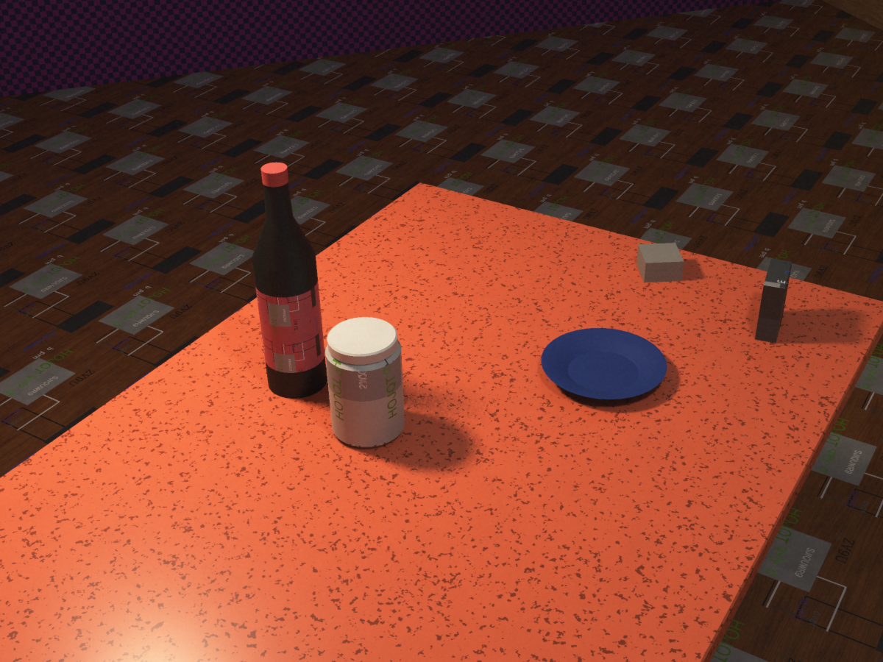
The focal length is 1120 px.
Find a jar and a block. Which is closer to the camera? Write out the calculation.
Jar: at (365, 382), depth ≈ 127.2 cm
Block: at (660, 262), depth ≈ 162.1 cm
Comparison: 127.2 < 162.1
Closer to the camera: jar
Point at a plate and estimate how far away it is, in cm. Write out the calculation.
Pixel: (603, 363)
Endpoints: (541, 363), (666, 363)
Size in pixels = 666 − 541 = 125 px
True size ≈ 15.9 cm
Depth = focal length × true size / size in pixels = 1120 × 15.9 / 125 = 142.5 cm
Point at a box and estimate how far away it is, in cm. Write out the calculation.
Pixel: (772, 300)
Endpoints: (766, 340), (780, 260)
Size in pixels = √((780 − 766)² + (340 − 260)²) = 81 px
True size ≈ 10.9 cm
Depth = focal length × true size / size in pixels = 1120 × 10.9 / 81 = 150.7 cm
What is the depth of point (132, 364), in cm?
281.9
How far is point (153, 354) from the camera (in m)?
2.853
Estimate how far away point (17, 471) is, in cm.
130.9
